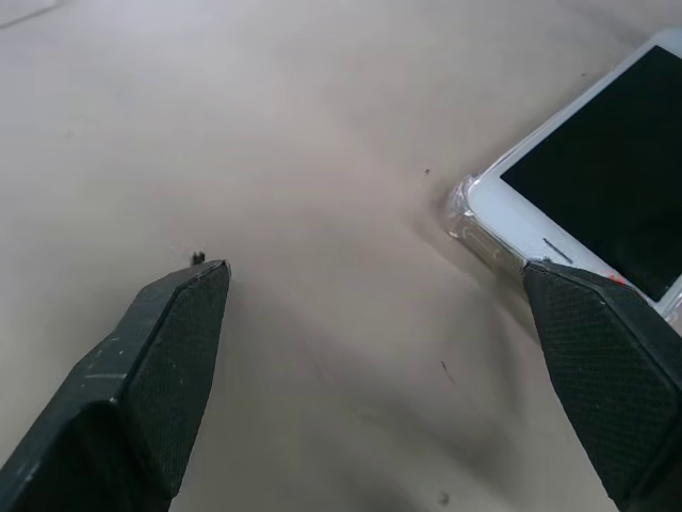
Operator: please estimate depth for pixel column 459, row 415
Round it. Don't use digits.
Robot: Ten centimetres
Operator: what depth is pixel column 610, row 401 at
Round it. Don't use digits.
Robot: Seven centimetres
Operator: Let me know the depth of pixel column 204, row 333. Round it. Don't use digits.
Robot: Eight centimetres
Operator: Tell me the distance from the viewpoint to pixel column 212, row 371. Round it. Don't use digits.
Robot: Eight centimetres
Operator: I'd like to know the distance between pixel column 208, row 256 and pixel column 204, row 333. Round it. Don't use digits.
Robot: Three centimetres
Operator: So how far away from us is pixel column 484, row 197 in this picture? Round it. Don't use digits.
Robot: Eleven centimetres
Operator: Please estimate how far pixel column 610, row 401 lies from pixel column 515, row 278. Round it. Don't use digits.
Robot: Five centimetres
